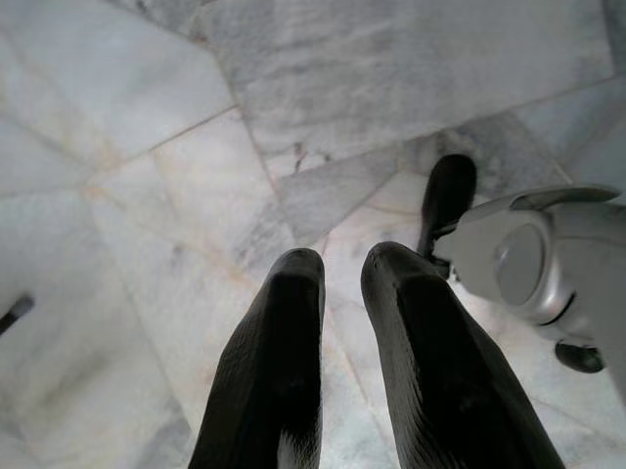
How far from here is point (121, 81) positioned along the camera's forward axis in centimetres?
67.3

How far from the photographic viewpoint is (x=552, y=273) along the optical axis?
9.26 inches

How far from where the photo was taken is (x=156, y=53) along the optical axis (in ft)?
2.151

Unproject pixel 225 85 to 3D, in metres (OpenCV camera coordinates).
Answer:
(-0.146, -0.243, 0.642)

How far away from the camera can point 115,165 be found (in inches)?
27.15

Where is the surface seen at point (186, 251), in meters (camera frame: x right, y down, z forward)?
(-0.222, 0.030, 0.680)

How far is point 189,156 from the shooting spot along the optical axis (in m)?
0.664

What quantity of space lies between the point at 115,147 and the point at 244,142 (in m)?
0.235

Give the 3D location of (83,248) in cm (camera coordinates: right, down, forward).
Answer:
(-42.5, 2.6, 72.2)

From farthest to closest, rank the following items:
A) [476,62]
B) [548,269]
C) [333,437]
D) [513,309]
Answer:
[333,437]
[476,62]
[513,309]
[548,269]

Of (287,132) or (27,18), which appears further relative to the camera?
(27,18)

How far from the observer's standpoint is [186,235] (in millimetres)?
677

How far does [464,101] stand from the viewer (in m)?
0.589

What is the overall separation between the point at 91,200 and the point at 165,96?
0.766 feet

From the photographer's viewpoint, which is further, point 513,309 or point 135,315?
point 135,315

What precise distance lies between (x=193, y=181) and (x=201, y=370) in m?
0.334

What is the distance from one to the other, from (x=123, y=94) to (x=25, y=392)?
64.5cm

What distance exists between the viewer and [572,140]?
0.569 metres

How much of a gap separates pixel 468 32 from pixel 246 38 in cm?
33.8

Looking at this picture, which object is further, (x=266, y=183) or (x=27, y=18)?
(x=27, y=18)

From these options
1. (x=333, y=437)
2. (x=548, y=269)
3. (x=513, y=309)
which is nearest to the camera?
(x=548, y=269)

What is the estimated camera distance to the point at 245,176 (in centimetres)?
65.1

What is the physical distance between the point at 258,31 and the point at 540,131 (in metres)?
0.456
